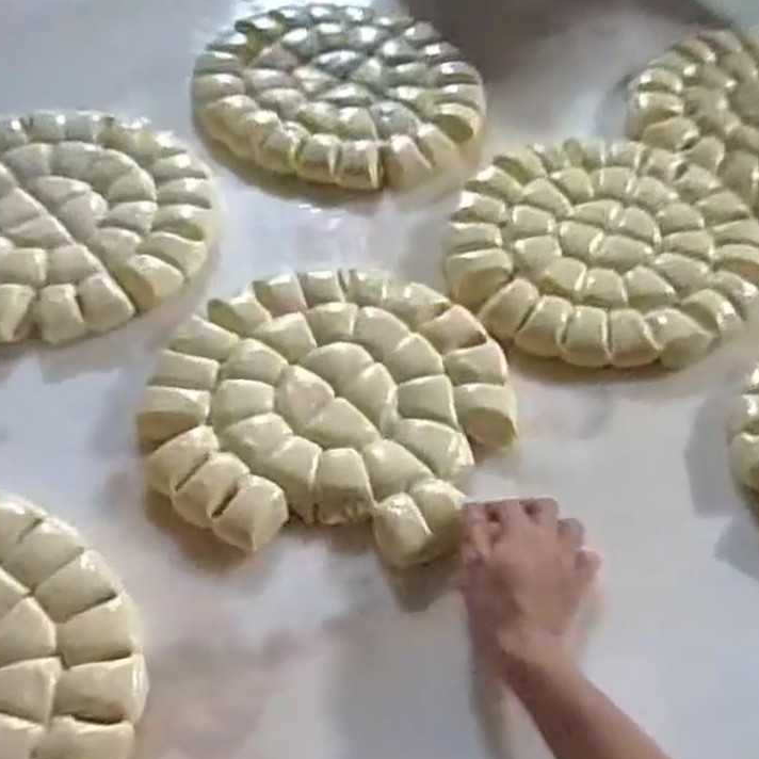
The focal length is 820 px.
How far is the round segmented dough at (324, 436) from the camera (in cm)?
64.1
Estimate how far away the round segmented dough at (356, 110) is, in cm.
83.7
